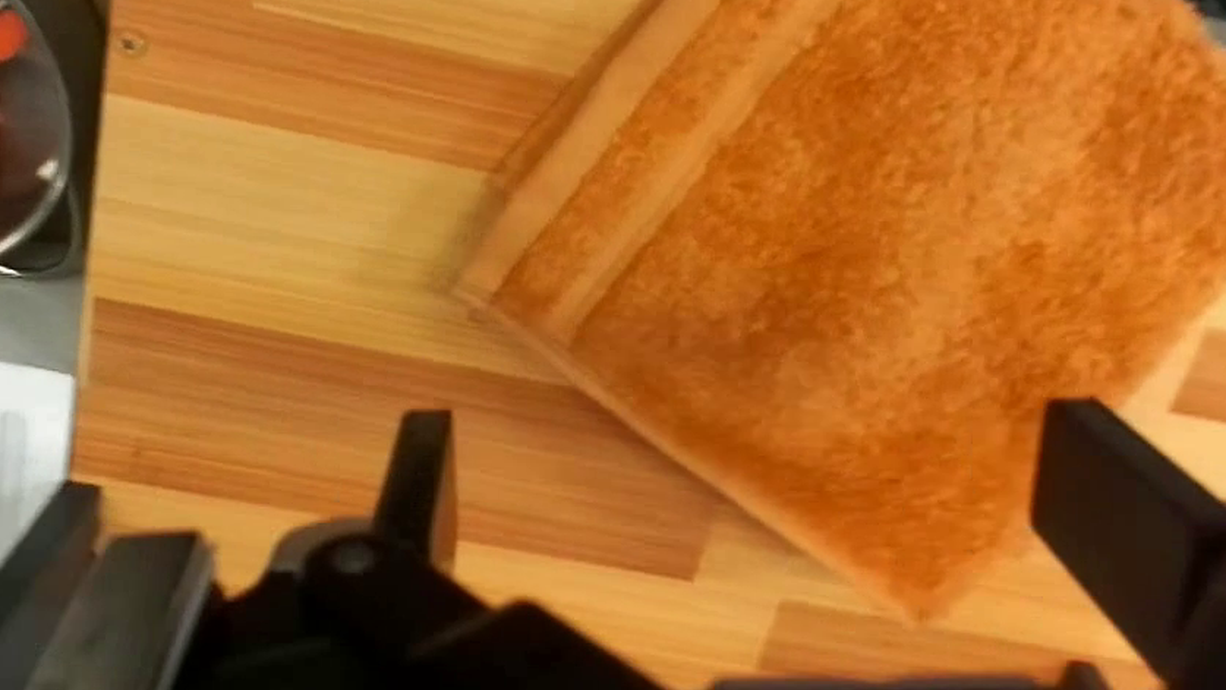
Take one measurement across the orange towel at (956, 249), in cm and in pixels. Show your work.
True span ≈ 17.5 cm
Opposite edges: (660, 0), (1126, 392)
Span in pixels = √((1126 − 660)² + (392 − 0)²) = 609 px
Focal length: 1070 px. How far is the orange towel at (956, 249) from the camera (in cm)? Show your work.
Depth = focal length × true span / span in pixels = 1070 × 17.5 / 609 = 30.7 cm
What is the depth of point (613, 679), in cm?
8.8
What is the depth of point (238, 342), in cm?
32.0
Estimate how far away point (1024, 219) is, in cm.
29.6
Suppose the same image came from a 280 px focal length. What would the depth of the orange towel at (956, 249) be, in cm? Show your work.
Depth = focal length × true span / span in pixels = 280 × 17.5 / 609 = 8.0 cm
